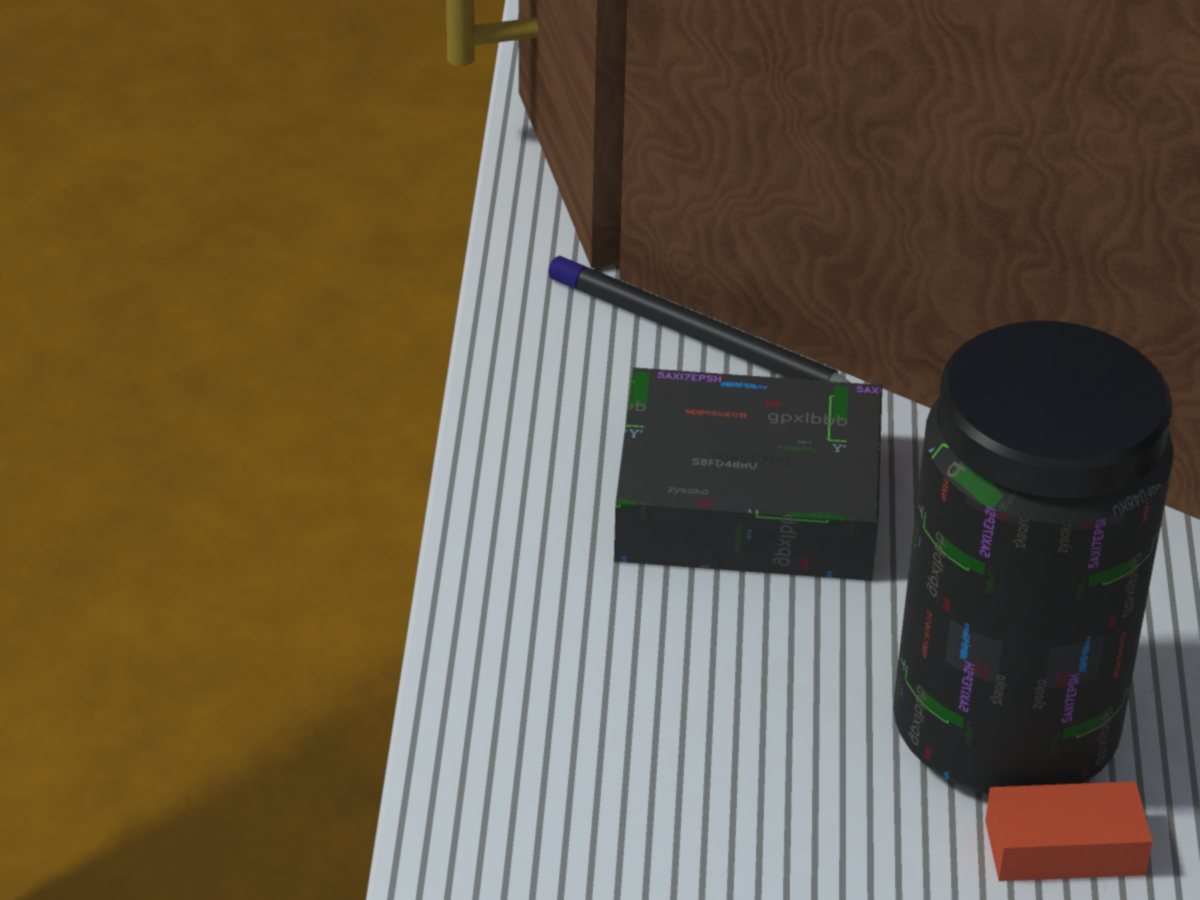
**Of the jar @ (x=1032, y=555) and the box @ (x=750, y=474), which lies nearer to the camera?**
jar

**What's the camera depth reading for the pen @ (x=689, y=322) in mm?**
1131

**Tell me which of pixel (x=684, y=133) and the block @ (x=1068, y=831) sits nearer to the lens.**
block @ (x=1068, y=831)

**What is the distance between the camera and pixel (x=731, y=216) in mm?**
1112

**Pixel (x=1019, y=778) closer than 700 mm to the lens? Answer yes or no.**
No.

